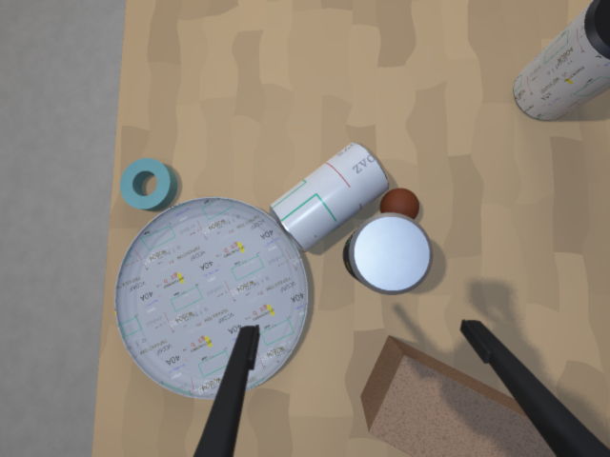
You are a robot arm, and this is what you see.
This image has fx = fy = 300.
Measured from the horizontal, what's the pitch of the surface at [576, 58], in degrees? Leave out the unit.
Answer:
90
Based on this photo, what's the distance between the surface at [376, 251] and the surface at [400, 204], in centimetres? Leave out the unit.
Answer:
10
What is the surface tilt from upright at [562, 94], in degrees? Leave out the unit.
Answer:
0
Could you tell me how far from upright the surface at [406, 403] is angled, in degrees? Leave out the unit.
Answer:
90
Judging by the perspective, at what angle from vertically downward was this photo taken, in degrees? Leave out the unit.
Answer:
8
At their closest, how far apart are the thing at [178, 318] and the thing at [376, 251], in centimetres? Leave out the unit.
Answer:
5
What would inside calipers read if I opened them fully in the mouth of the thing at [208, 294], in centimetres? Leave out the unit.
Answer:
23
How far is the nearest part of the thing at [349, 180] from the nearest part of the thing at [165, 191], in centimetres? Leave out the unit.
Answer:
13
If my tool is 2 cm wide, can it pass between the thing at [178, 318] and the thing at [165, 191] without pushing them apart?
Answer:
No
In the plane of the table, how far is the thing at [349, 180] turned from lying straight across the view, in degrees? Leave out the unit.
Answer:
37
